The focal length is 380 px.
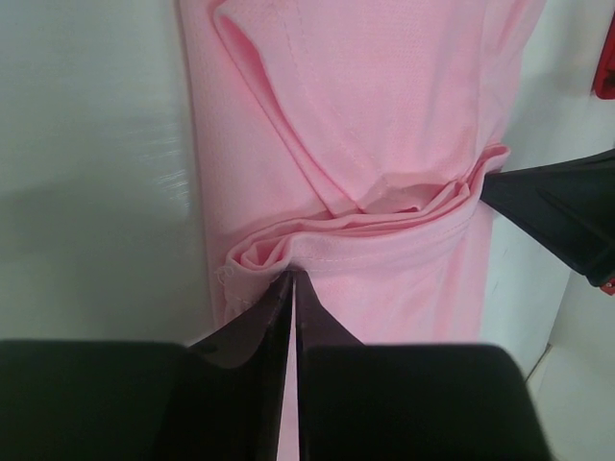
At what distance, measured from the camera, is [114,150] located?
9.6cm

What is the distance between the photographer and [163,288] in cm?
11.9

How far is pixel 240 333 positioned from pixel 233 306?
0.171 ft

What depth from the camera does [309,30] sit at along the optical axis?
0.122m

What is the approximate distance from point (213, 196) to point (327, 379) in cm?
9.7

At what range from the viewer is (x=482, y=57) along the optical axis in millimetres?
192

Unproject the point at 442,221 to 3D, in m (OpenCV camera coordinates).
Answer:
(0.070, -0.007, 0.196)

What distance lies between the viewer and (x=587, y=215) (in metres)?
0.221

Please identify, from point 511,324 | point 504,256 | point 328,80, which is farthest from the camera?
point 511,324

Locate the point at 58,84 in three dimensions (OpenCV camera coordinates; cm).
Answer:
(-5.6, -3.4, 8.4)

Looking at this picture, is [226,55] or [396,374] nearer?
[396,374]

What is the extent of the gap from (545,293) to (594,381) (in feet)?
1.041

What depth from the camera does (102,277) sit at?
0.343 ft

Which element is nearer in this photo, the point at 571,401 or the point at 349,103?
the point at 349,103

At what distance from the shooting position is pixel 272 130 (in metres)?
0.127

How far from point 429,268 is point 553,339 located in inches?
26.88

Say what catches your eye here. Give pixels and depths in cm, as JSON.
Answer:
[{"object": "pink shirt", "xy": [384, 114], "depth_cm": 16.0}]

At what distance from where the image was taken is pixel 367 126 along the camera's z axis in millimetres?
155
